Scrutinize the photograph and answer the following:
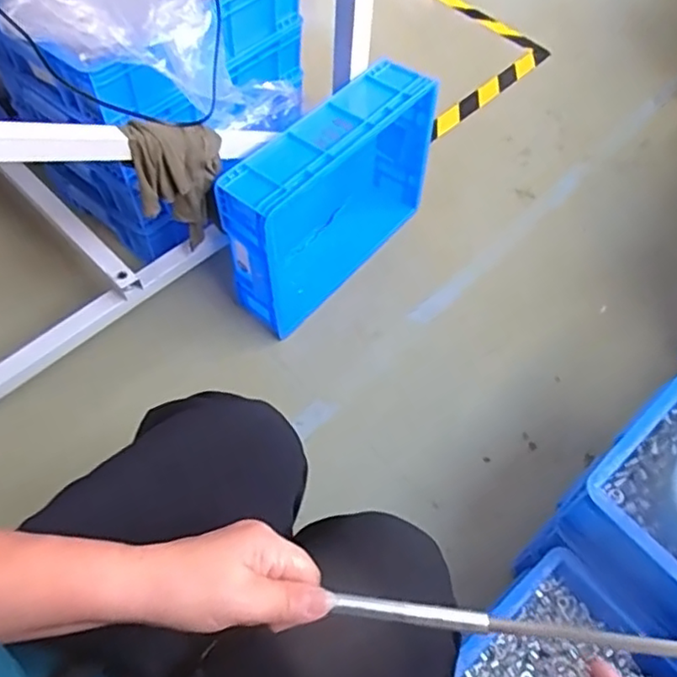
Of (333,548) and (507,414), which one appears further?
(507,414)

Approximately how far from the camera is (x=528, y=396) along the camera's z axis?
3.416 ft

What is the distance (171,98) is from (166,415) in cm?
57.1

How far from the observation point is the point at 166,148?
2.587ft

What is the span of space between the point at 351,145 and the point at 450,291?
0.380 meters

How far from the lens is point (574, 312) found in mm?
1139

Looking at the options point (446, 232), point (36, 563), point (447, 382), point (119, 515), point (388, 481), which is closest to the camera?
point (36, 563)

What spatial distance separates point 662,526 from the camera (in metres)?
0.682

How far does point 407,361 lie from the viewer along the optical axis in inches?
42.12

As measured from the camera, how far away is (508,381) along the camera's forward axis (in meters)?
1.059

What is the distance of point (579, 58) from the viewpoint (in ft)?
4.843

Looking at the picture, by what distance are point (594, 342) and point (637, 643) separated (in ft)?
2.719

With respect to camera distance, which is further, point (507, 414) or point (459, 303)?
point (459, 303)

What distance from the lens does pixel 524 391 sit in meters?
1.047

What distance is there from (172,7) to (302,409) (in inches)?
23.38

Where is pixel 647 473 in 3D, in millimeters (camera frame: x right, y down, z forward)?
(360, 157, 725)

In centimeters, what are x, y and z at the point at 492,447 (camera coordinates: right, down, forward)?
(24.4, 17.2, 99.3)

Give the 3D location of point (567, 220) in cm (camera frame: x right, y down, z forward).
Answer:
(46.8, -24.1, 125.6)

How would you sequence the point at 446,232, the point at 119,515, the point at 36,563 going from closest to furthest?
the point at 36,563
the point at 119,515
the point at 446,232

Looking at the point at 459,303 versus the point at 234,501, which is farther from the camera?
the point at 459,303

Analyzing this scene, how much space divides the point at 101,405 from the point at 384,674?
2.413 feet

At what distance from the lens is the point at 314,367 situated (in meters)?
1.029

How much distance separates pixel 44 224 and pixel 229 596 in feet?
3.552
